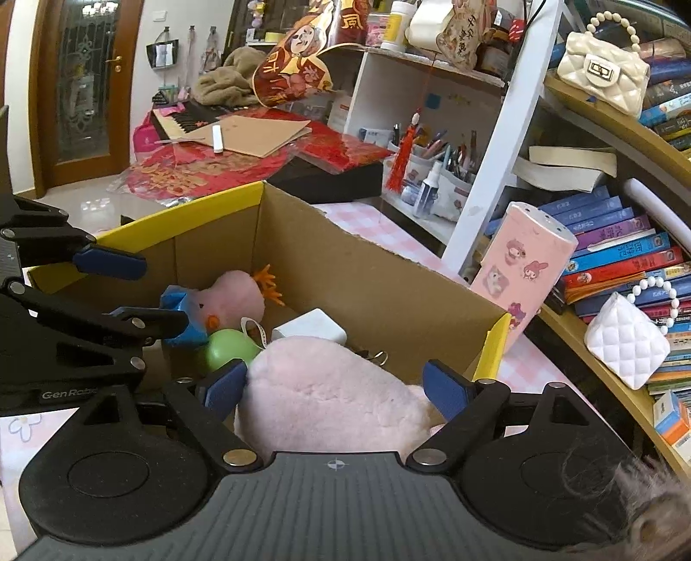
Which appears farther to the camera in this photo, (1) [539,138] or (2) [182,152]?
(2) [182,152]

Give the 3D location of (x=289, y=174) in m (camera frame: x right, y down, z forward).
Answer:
(-0.076, -0.189, 0.521)

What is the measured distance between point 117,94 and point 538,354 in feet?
8.759

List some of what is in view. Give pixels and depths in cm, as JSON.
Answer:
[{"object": "plush", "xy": [328, 389], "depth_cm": 11.4}]

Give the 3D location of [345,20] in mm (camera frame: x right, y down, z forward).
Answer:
(27, -623, 566)

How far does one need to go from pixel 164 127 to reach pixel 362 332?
873 mm

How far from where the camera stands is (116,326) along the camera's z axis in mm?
113

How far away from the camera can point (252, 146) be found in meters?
0.585

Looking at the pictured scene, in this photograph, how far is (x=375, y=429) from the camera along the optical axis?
106mm

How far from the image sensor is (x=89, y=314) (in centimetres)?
10.3

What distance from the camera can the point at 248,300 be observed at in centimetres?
26.0

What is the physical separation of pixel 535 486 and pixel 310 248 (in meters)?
0.243

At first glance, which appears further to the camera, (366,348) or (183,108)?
(183,108)

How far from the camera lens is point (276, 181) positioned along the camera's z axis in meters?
0.503

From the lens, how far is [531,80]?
0.966ft

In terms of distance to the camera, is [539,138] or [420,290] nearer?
[420,290]

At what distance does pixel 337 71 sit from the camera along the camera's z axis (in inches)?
27.00

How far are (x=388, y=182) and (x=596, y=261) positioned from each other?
35.7cm
